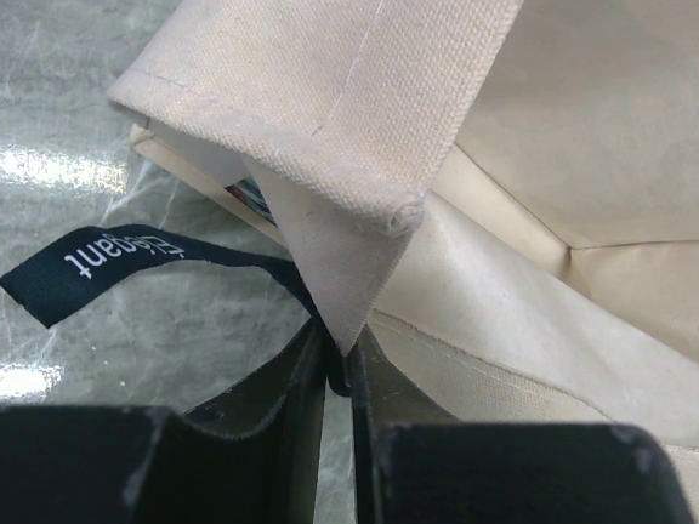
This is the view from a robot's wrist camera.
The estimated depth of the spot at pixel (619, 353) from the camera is 17.4 centimeters.
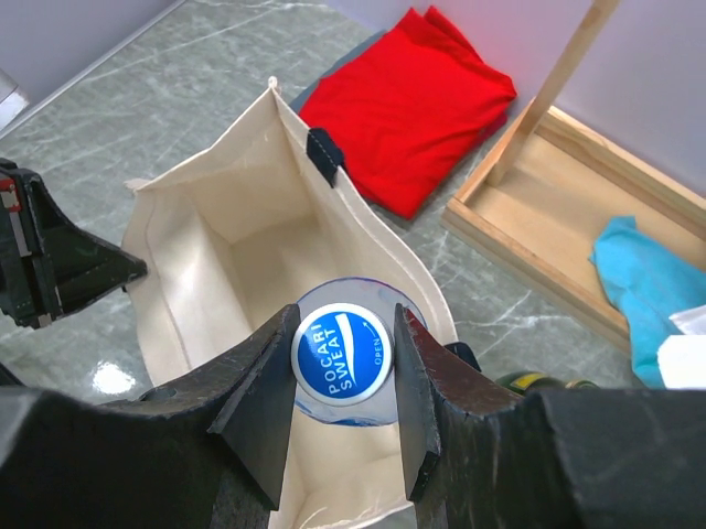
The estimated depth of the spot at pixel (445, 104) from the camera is 60.9 centimeters.
